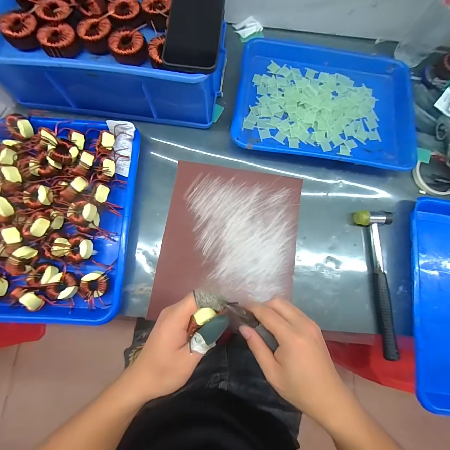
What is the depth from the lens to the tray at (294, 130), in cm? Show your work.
Opposite edges: (236, 93), (414, 120)
Actual size across the view ≈ 34.4 cm
Size in pixels = √((414 - 236)² + (120 - 93)²) = 180 px
Focal length ≈ 230 px
Depth = focal length · actual size / size in pixels = 230 · 34.4 / 180 = 44.0 cm
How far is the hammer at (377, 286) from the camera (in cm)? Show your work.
Opposite edges: (379, 211), (386, 359)
Actual size across the view ≈ 25.3 cm
Size in pixels = √((386 - 379)² + (359 - 211)²) = 148 px
Depth = focal length · actual size / size in pixels = 230 · 25.3 / 148 = 39.3 cm
